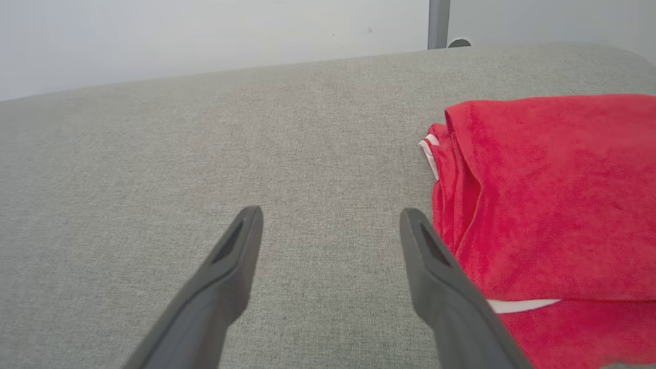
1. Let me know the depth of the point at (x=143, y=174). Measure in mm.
306 mm
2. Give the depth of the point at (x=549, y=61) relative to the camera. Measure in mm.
365 mm
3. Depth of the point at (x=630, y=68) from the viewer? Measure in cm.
34.9 cm
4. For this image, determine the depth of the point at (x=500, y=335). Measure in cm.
7.0 cm
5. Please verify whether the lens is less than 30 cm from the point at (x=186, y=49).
No
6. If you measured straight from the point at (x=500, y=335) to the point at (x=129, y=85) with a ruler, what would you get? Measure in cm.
51.8 cm
